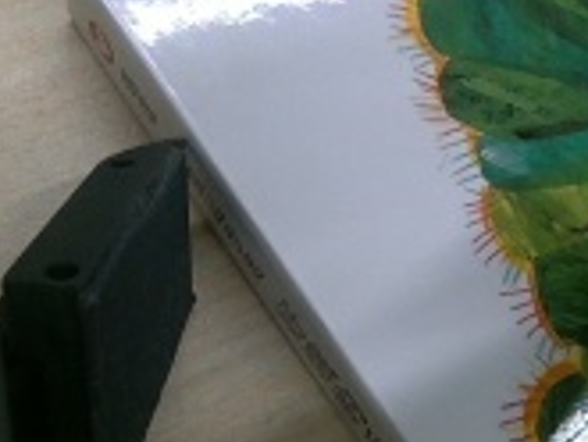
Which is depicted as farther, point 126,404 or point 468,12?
point 468,12

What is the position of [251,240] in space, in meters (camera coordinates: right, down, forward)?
(-0.006, 0.002, 0.104)

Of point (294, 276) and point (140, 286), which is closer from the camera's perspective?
point (140, 286)

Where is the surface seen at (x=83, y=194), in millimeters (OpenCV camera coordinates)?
(-21, -3, 80)

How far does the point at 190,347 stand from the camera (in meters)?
0.110

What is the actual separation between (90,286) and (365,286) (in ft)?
0.145

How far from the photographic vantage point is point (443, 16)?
0.382 ft

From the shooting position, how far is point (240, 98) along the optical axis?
105 mm

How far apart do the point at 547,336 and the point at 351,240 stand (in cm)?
3.0

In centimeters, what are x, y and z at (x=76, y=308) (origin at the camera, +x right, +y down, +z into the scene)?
(-1.7, 0.7, 6.5)

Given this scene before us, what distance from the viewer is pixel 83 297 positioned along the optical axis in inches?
2.54

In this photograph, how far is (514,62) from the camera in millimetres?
117

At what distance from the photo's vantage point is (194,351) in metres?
0.110

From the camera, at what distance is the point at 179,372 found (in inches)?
4.28

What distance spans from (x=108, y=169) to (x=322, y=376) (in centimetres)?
4.3

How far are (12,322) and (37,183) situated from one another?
0.160 feet

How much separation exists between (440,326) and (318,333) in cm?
1.6

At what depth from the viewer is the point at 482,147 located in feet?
0.364

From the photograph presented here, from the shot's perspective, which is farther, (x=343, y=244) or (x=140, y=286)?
(x=343, y=244)

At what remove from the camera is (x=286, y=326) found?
109mm
